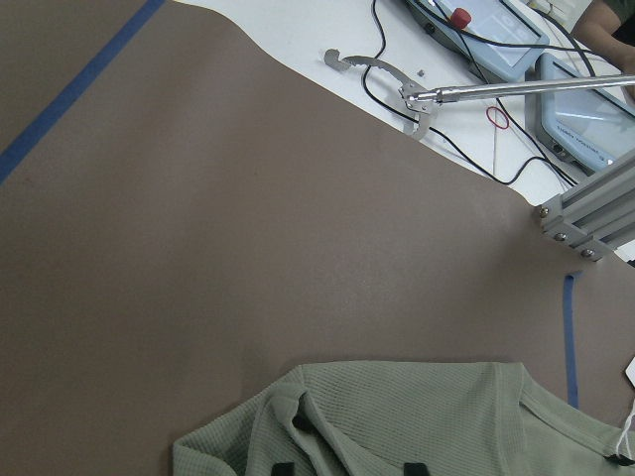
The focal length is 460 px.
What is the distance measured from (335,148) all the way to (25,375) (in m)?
0.245

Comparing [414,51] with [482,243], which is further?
[414,51]

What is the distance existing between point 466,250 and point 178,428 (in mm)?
247

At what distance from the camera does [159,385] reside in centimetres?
22.6

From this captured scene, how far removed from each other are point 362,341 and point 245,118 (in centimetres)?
17.5

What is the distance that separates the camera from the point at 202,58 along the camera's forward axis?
1.107ft

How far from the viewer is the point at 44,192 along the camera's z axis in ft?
0.803

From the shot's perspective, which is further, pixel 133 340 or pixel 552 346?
pixel 552 346

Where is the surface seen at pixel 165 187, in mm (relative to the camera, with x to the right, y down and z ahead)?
(-91, -32, 277)

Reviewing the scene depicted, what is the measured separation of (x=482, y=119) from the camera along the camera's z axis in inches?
25.92

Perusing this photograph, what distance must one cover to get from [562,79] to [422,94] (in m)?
0.271

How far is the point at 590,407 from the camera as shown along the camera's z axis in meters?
0.343

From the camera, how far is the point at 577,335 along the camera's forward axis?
373 mm

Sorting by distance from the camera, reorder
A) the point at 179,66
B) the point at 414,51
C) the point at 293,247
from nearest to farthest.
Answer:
the point at 293,247 < the point at 179,66 < the point at 414,51

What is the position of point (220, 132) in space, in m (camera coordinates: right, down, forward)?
(-0.066, -0.074, 0.314)

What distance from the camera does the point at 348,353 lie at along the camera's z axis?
0.913 ft

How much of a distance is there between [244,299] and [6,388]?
0.387 feet

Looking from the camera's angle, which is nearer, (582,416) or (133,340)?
(133,340)

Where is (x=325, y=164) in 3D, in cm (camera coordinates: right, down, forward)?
(0.6, -5.7, 34.2)

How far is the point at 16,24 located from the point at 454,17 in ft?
1.905

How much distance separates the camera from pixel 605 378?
36.3cm

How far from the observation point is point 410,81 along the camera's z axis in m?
0.587

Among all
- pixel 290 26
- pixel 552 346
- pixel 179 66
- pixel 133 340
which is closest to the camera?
pixel 133 340
